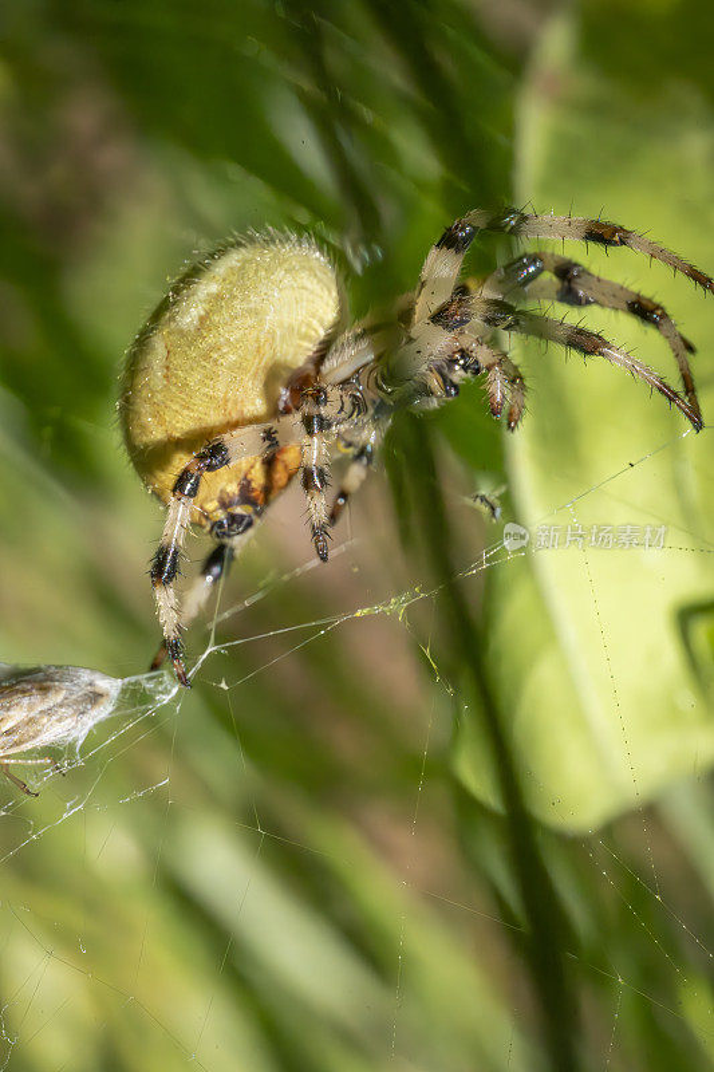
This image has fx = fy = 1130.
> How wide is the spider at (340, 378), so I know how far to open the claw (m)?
0.011
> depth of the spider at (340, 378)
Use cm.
5.6
